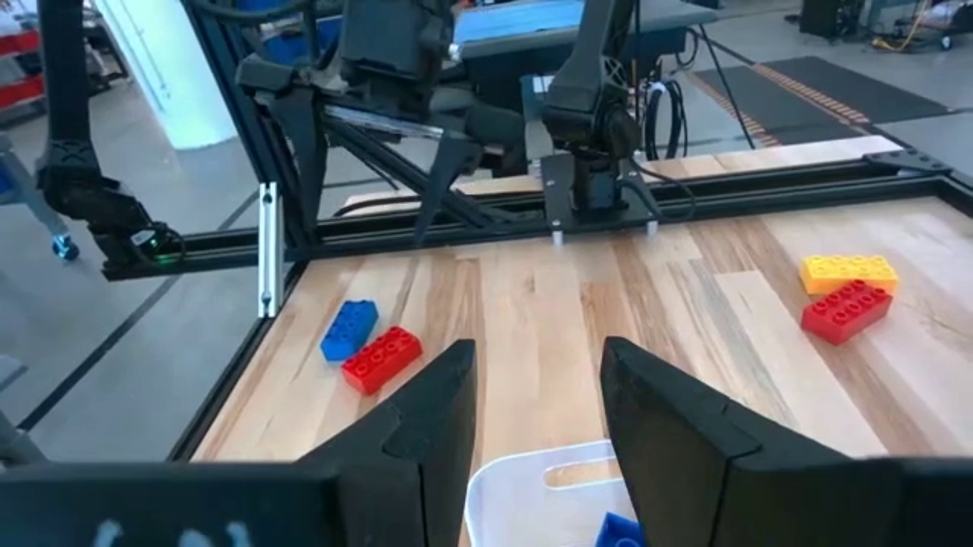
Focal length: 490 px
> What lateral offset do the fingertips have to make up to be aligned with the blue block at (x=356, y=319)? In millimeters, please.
left by 141
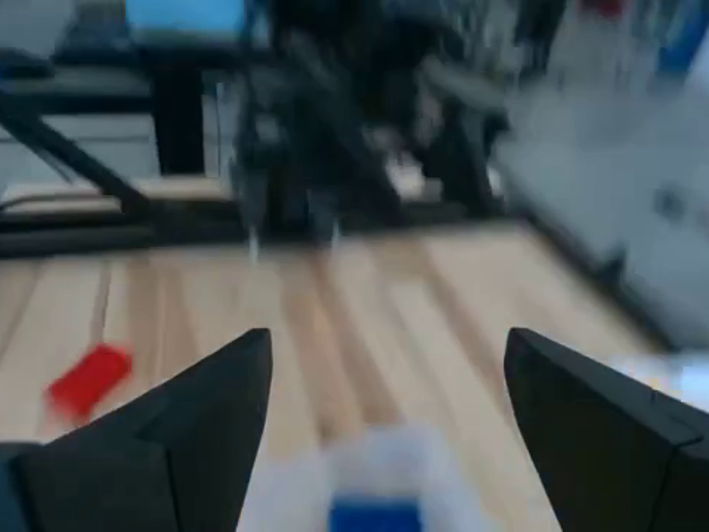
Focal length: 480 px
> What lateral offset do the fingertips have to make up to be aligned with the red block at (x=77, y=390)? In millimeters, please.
left by 229
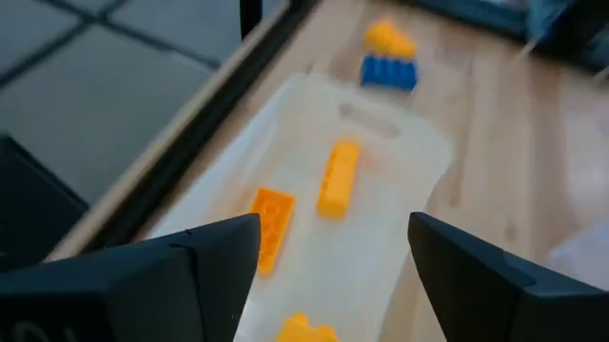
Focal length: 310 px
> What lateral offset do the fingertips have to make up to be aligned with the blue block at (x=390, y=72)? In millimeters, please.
right by 88
